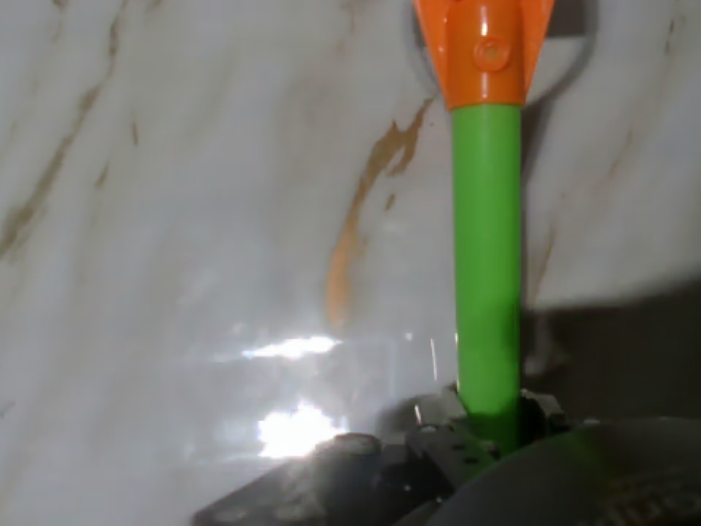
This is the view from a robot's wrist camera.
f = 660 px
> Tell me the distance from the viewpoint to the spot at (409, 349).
about 28.2 cm
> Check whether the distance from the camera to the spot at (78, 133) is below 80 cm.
yes
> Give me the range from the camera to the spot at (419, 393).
about 27.9 cm
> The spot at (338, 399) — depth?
about 28.2 cm
